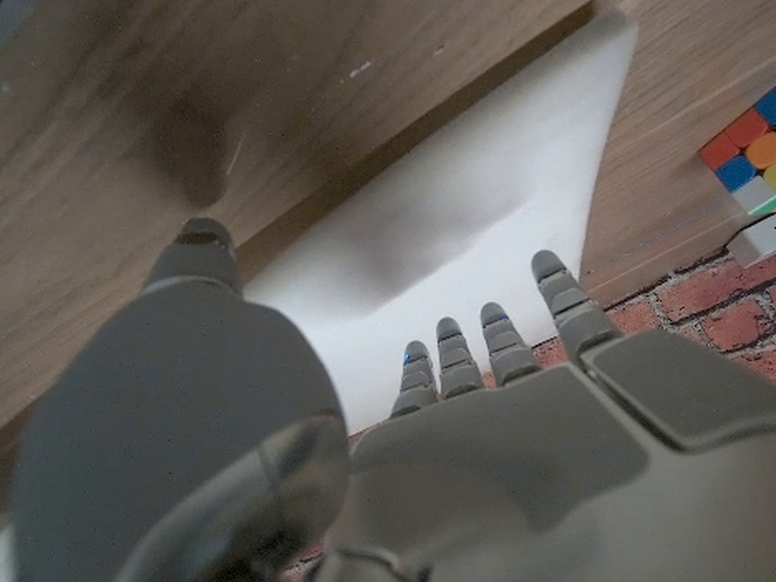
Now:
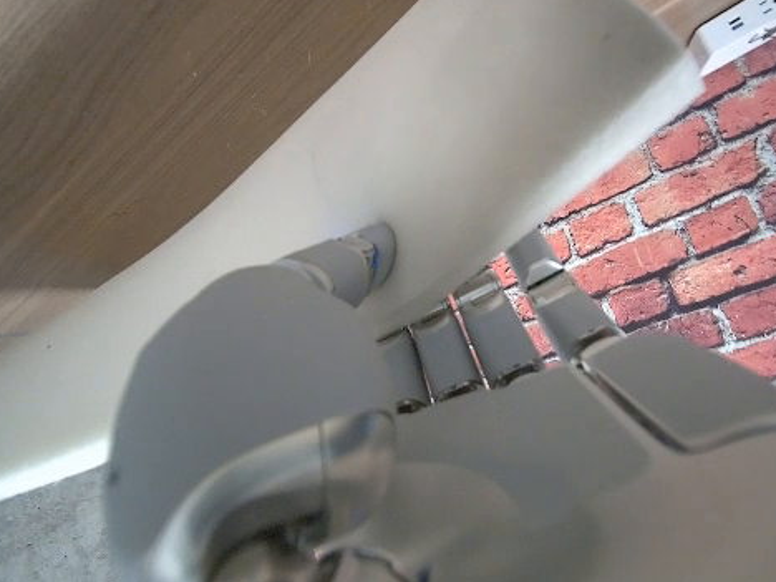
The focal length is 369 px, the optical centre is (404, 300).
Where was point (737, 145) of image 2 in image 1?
out of view
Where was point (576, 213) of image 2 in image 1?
hidden
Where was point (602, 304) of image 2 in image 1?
hidden
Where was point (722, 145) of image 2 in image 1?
out of view
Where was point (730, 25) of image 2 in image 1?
out of view
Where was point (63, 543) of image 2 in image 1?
out of view
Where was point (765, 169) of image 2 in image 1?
out of view
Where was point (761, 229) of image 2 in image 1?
out of view
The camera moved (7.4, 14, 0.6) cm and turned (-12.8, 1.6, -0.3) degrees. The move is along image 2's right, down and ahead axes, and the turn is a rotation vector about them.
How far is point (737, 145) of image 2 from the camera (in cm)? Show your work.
In image 1: out of view, so can't triangulate
Depth by eye: about 58.0 cm
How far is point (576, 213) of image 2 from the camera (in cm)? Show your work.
In image 1: hidden, so can't triangulate
Depth by eye: about 66.3 cm
